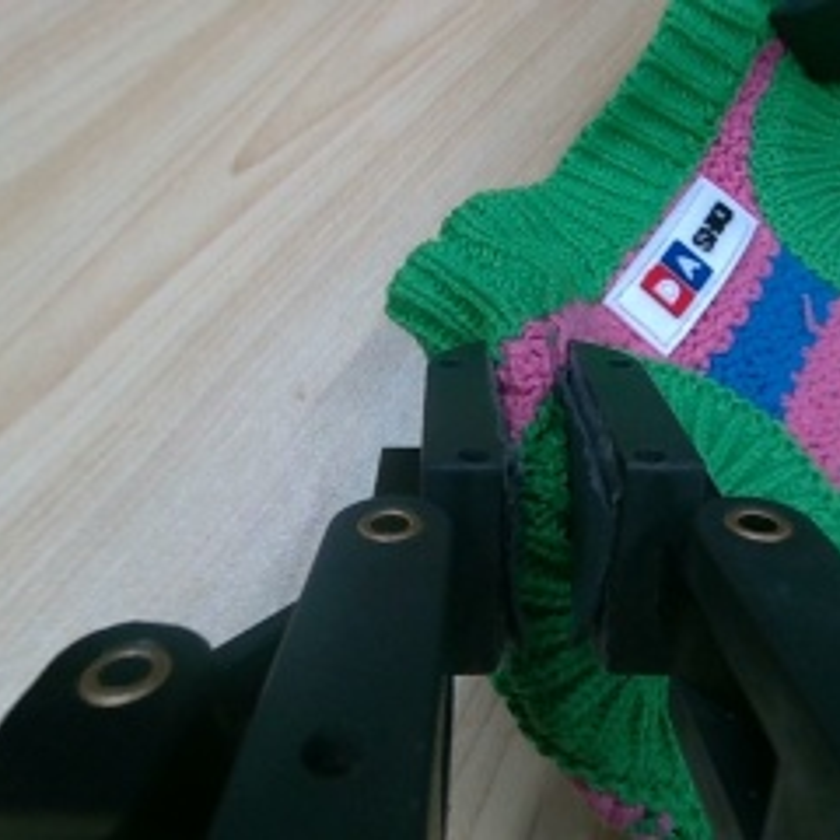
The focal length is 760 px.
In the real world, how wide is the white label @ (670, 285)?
1.6 centimetres.
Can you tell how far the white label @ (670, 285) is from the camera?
13.6 centimetres.
